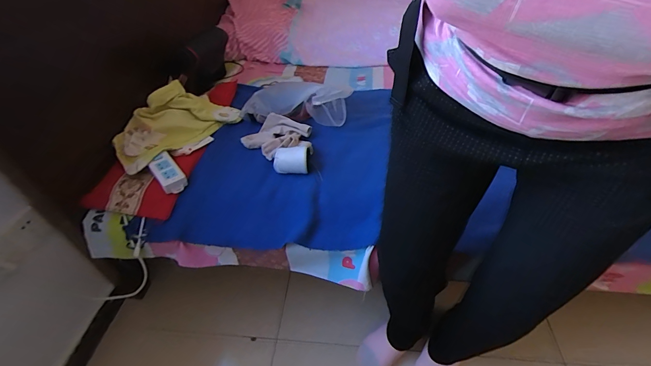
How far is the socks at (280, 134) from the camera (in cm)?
93.7
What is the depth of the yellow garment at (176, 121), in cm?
93.7
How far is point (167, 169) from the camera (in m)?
0.810
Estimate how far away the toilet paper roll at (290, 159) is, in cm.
86.7
